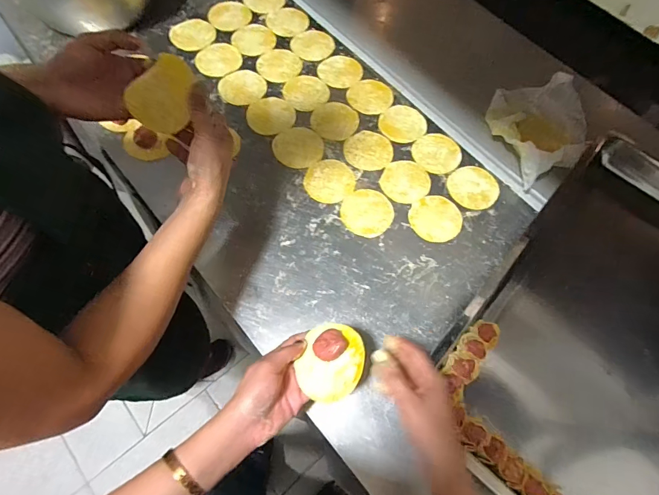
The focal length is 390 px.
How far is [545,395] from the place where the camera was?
3.341 feet

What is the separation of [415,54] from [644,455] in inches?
33.60

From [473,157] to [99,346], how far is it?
0.61 meters

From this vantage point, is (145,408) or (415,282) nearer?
(415,282)

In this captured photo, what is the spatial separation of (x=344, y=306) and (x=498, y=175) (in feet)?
1.17

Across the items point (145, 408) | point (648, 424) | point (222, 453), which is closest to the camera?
point (222, 453)

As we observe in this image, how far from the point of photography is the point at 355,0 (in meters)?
0.85

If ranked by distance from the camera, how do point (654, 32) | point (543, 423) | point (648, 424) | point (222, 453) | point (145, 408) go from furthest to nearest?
point (145, 408) → point (543, 423) → point (648, 424) → point (654, 32) → point (222, 453)

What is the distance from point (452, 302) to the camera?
1.851ft

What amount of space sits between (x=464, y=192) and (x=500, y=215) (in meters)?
0.07

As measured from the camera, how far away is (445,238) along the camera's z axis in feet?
1.98

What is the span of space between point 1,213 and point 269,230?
339 mm

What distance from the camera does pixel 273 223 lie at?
60.0 cm

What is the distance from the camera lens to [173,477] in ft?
1.11

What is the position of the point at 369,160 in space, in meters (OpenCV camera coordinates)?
(0.068, -0.148, 0.658)

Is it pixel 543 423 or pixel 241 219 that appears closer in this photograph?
pixel 241 219

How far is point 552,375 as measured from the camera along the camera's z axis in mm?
1001

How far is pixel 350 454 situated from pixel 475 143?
54.3 cm

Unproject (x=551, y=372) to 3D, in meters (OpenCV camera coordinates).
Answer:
(0.576, 0.325, 1.004)

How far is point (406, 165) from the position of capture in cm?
65.9

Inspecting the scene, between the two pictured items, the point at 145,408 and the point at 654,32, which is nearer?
the point at 654,32

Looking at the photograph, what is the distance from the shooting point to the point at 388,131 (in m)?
0.68

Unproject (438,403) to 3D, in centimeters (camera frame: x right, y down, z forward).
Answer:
(10.5, 15.1, 37.3)
